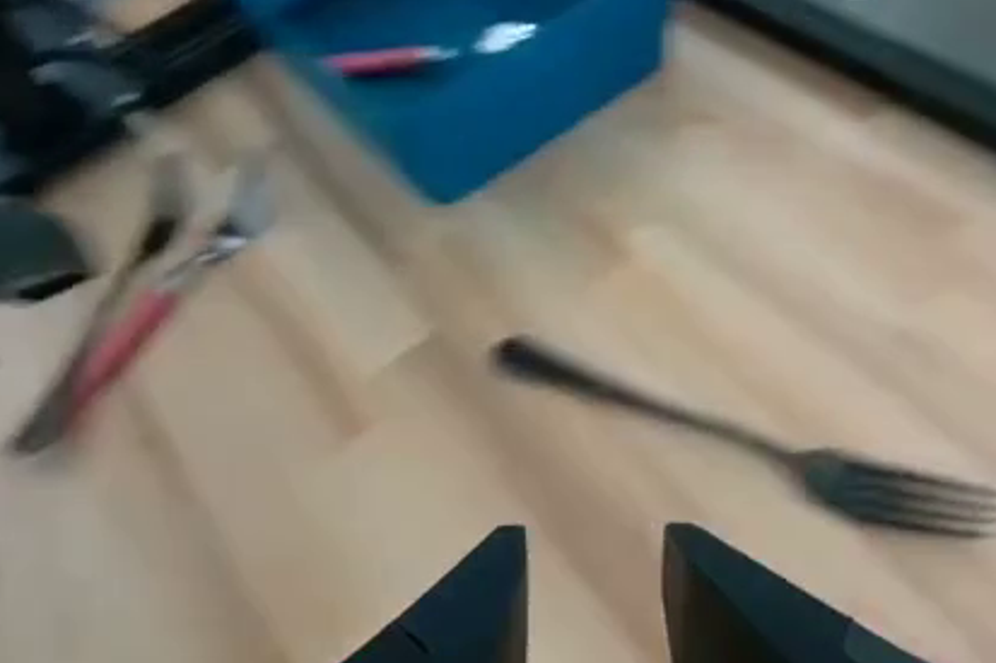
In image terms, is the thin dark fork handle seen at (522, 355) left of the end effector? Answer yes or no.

Yes.

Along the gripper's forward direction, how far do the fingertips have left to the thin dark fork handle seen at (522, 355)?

9.7 in ahead.

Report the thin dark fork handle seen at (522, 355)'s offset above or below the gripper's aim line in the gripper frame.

It's 1.6 in down in the gripper's frame.

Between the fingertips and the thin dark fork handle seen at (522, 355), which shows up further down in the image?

In the image, the fingertips appear further down.

